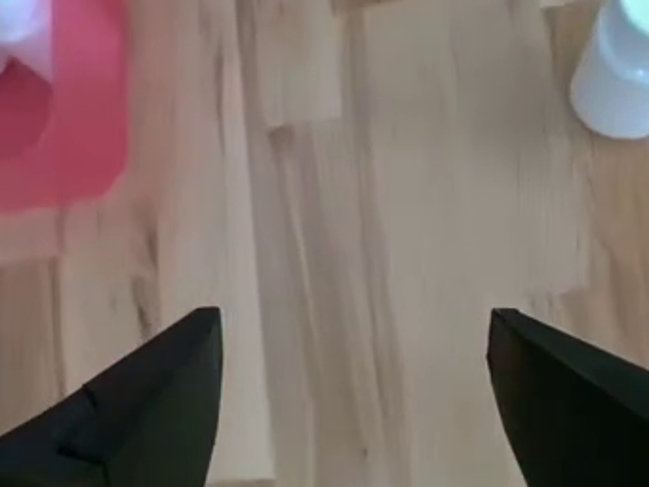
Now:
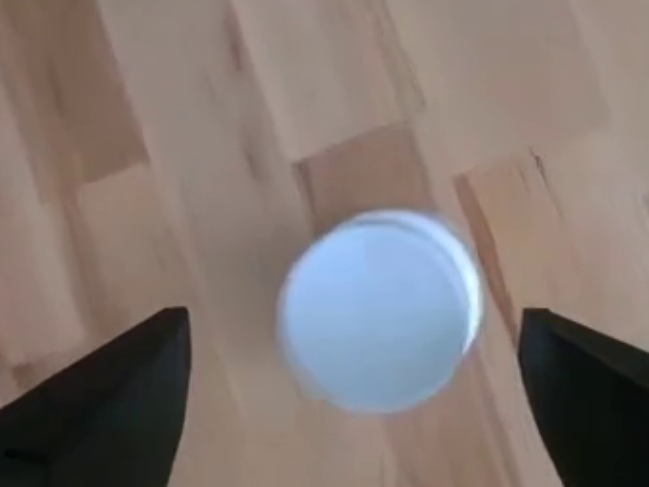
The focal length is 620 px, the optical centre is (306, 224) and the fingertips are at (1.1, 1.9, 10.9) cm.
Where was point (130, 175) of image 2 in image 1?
[409, 2]
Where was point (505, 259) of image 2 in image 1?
out of view
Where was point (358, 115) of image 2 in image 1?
out of view
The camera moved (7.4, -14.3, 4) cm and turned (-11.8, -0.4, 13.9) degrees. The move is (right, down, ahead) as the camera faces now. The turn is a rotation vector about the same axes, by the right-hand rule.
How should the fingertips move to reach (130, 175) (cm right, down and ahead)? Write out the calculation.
In image 1: (409, 2)
Lens distortion: small
With the camera's turn undone = (409, 2) rotated by (11.8, 0.4, -13.9) degrees = (346, -177)
Parallax in y = -177 - 175 = -352 px
Pixels from centre = -177 - 224 = -401 px
Depth = (focal length * move down - pixels from centre * move ahead) / parallax = (620 * (-14.3) - (-401) * 4) / (-352) = (-8866 - (-1604)) / (-352) = -7262 / (-352) = 20.6 cm
Right of the camera = (x - centre x) * depth / focal length = (130 - 306) * 20.6 / 620 = -5.8 cm
Down from the camera = (y - centre y) * depth / focal length = (175 - 224) * 20.6 / 620 = -1.6 cm
From the fingertips = (right, down, depth) - fingertips = (-5.8, -1.6, 20.6) - (1.1, 1.9, 10.9) = (-6.9, -3.5, 9.7) cm
Would closing now pinch that exact spot? no
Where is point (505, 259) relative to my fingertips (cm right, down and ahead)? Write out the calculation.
In image 1: out of view, so can't triangulate
Depth ≈ 17.6 cm
Right of the camera = (x - centre x) * depth / focal length = (505 - 306) * 17.6 / 620 = 5.6 cm
Down from the camera = (y - centre y) * depth / focal length = (259 - 224) * 17.6 / 620 = 1.0 cm
From the fingertips = (right, down, depth) - fingertips = (5.6, 1.0, 17.6) - (1.1, 1.9, 10.9) = (4.5, -0.9, 6.7) cm
Would closing now pinch that exact spot? no
